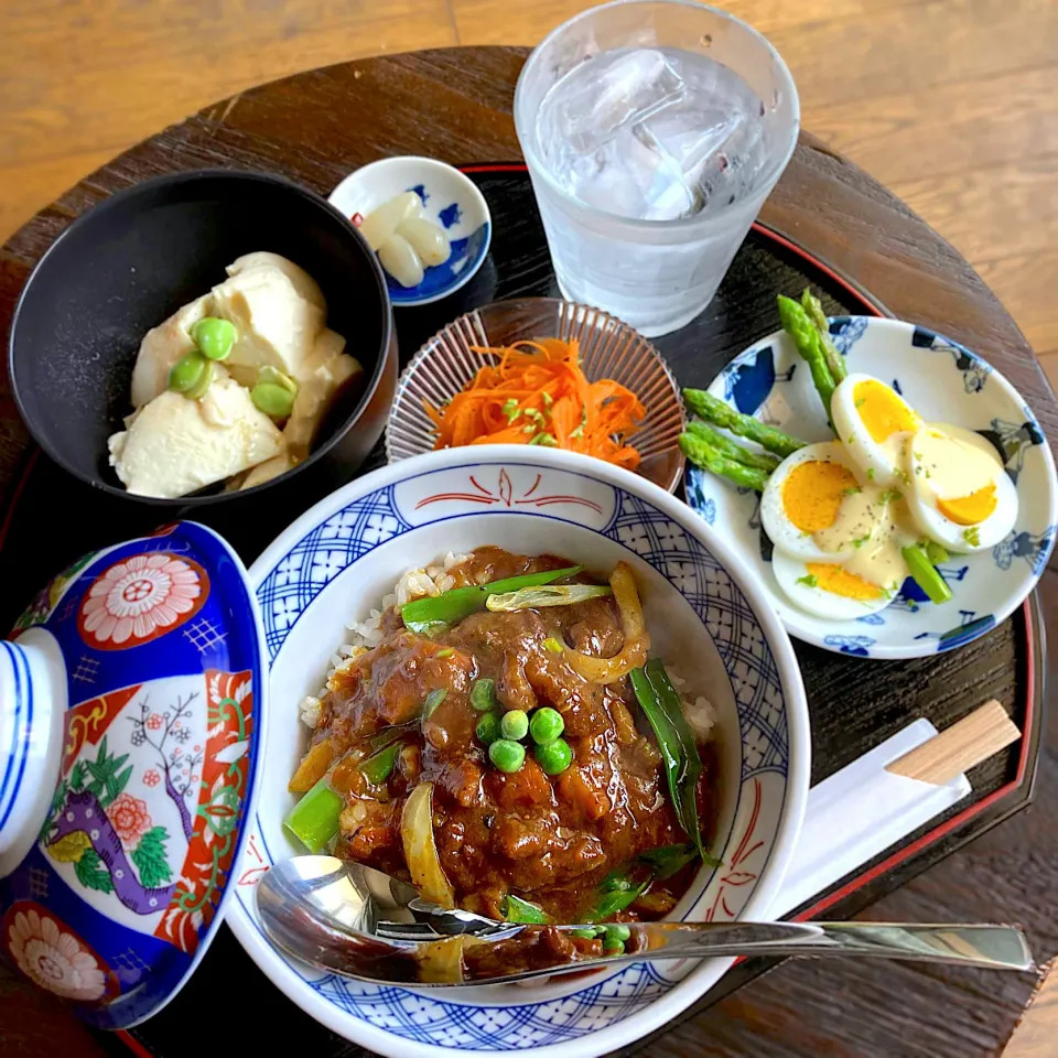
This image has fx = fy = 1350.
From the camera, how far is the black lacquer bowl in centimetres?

39.7 cm

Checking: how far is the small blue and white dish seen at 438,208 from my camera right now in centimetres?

42.7 cm

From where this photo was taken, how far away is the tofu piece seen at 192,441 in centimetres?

37.1 cm

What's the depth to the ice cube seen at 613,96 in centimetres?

41.6 cm

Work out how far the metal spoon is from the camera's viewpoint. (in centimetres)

31.7 cm

